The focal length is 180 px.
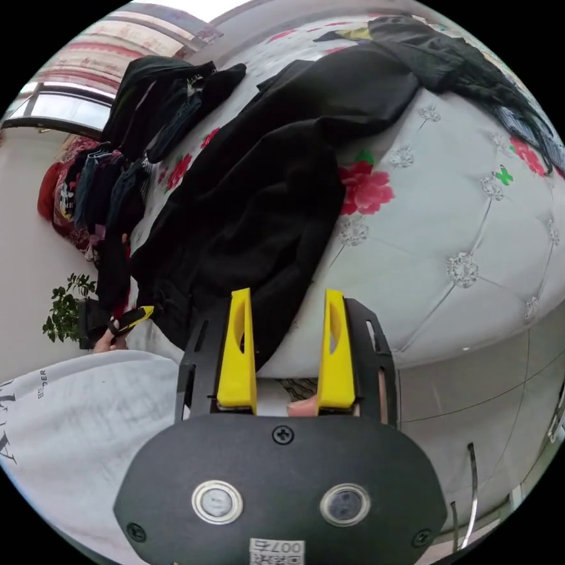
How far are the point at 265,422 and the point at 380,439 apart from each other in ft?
0.121

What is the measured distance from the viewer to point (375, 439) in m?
0.038

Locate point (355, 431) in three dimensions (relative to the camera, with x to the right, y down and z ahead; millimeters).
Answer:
(23, 45, 41)

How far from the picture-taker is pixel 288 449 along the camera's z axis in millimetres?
38

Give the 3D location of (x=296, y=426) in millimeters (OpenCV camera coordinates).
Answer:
(5, 43, 43)

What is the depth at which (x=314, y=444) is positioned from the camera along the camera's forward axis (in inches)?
1.52

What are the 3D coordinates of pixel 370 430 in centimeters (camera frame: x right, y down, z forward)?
(2.8, 4.5, 4.0)

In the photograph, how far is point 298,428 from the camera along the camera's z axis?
1.69 inches

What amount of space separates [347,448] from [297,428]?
0.055 feet

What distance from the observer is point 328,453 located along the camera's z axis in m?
0.036

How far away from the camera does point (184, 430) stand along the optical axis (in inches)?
1.56

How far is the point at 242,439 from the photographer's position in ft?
0.130

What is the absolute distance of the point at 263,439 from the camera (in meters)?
0.040

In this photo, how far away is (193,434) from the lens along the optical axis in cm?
3.9

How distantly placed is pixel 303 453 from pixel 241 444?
0.018 meters
